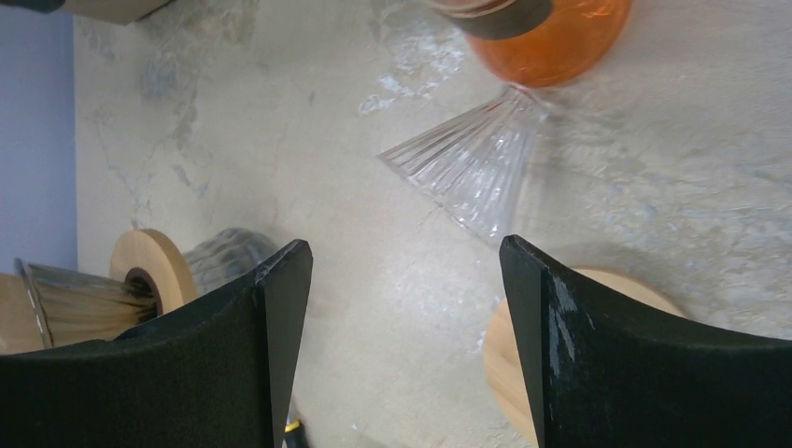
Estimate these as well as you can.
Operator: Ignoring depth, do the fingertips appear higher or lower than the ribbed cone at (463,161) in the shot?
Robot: lower
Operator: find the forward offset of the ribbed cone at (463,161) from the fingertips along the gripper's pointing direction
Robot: 0.142 m
